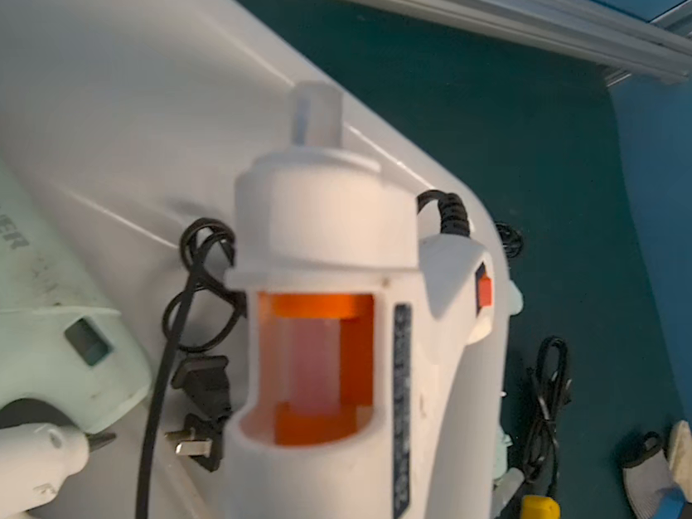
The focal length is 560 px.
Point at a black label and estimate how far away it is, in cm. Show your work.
Pixel: (403, 309)
Edge pixels: (400, 517), (401, 303)
Span in the image = √((401 - 400)² + (517 - 303)²) = 214 px
Real span ≈ 2.5 cm
Depth = focal length · real span / span in the image = 560 · 2.5 / 214 = 6.5 cm
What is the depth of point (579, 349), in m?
0.503
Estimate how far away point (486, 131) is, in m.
0.471
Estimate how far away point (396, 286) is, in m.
0.066
